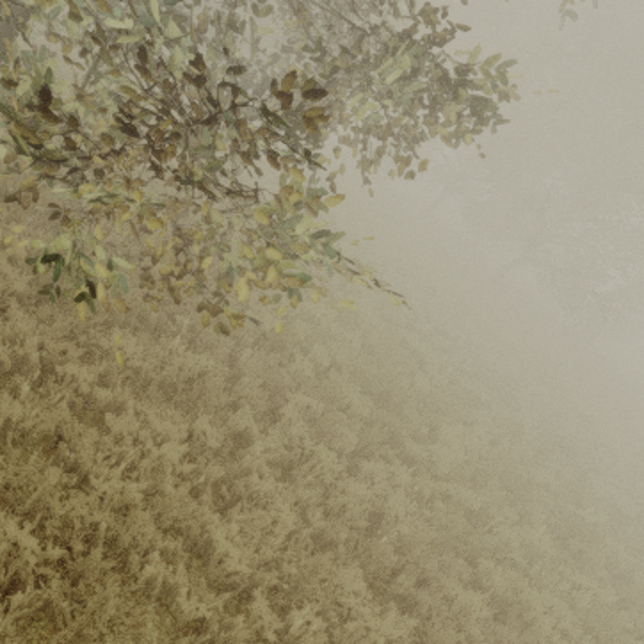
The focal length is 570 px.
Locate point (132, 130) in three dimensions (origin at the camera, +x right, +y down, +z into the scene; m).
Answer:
(-1.56, -1.56, 4.40)

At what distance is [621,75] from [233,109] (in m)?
23.9

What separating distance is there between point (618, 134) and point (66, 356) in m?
25.5

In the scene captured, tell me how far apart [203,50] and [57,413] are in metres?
18.3

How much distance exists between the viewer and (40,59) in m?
4.68

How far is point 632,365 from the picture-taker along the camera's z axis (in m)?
34.5

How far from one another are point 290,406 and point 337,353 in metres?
3.00

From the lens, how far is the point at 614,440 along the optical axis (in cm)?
1884

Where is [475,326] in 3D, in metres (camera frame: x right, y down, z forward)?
(4.63, 0.12, 19.04)

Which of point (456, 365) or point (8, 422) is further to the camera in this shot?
point (456, 365)

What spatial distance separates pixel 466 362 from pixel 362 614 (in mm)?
9929

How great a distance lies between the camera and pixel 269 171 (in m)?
19.1

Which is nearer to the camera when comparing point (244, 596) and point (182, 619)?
point (182, 619)

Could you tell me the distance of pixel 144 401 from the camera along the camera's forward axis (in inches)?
257

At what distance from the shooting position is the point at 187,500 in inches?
215

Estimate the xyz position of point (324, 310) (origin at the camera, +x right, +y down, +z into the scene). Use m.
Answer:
(-0.04, -0.25, 12.11)

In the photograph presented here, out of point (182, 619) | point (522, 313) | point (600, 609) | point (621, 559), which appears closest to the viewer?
point (182, 619)

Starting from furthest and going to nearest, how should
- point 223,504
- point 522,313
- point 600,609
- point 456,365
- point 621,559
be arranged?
point 522,313
point 456,365
point 621,559
point 600,609
point 223,504

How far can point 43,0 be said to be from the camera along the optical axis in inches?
168

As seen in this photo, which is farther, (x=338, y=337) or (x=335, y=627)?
(x=338, y=337)

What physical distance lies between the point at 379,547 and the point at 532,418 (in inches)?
375

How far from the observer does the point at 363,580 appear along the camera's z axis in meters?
6.39

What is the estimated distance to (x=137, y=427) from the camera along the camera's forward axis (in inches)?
227
